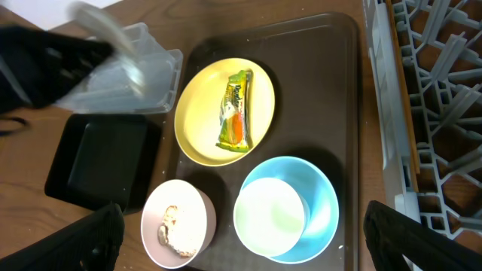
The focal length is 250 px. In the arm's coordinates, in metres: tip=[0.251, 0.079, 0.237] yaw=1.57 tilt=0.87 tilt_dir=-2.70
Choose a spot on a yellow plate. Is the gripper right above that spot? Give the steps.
Yellow plate: at (196, 120)
Where the gripper would land: (326, 221)
Offset right in the image: about -0.202 m
Offset up in the image: about 0.165 m
Image right, in the arm's axes = (cos(yaw), sin(yaw)) = (cos(1.57), sin(1.57)) = (0.001, 1.000)
Image up, in the arm's axes = (-sin(yaw), cos(yaw)) = (-1.000, 0.001)
Move = offset right * image right + offset up * image up = -0.202 * (0.001, 1.000) + 0.165 * (-1.000, 0.001) = (-0.165, -0.202) m
New position = tip + move = (0.251, 0.079) + (-0.165, -0.202) = (0.086, -0.123) m
Length of the move = sqrt((-0.165)^2 + (-0.202)^2) = 0.261 m
Lined up (within 0.02 m)? 0.261 >= 0.02, so no
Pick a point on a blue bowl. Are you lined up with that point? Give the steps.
Blue bowl: at (288, 168)
Where the gripper would land: (326, 221)
Offset right in the image: about -0.039 m
Offset up in the image: about 0.064 m
Image right, in the arm's axes = (cos(yaw), sin(yaw)) = (cos(1.57), sin(1.57)) = (0.001, 1.000)
Image up, in the arm's axes = (-sin(yaw), cos(yaw)) = (-1.000, 0.001)
Move = offset right * image right + offset up * image up = -0.039 * (0.001, 1.000) + 0.064 * (-1.000, 0.001) = (-0.064, -0.039) m
New position = tip + move = (0.251, 0.079) + (-0.064, -0.039) = (0.187, 0.040) m
Length of the move = sqrt((-0.064)^2 + (-0.039)^2) = 0.075 m
Lined up (within 0.02 m)? 0.075 >= 0.02, so no
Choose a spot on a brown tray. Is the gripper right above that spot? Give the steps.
Brown tray: at (302, 49)
Where the gripper would land: (326, 221)
Offset right in the image: about -0.011 m
Offset up in the image: about 0.253 m
Image right, in the arm's axes = (cos(yaw), sin(yaw)) = (cos(1.57), sin(1.57)) = (0.001, 1.000)
Image up, in the arm's axes = (-sin(yaw), cos(yaw)) = (-1.000, 0.001)
Move = offset right * image right + offset up * image up = -0.011 * (0.001, 1.000) + 0.253 * (-1.000, 0.001) = (-0.253, -0.011) m
New position = tip + move = (0.251, 0.079) + (-0.253, -0.011) = (-0.002, 0.068) m
Length of the move = sqrt((-0.253)^2 + (-0.011)^2) = 0.253 m
Lined up (within 0.02 m)? 0.253 >= 0.02, so no
